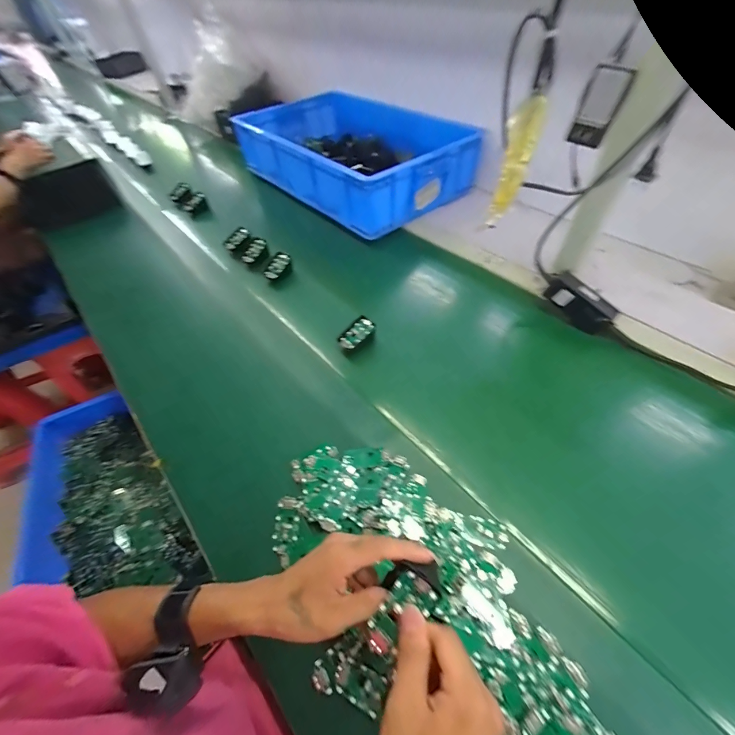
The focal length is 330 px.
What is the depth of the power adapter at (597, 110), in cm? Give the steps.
Opposite edges: (619, 64), (578, 145)
Actual size ≈ 11.9 cm
Apparent size = √((619 - 578)² + (145 - 64)²) = 91 px
Distance from the camera = focal length · actual size / apparent size = 330 · 11.9 / 91 = 43.2 cm
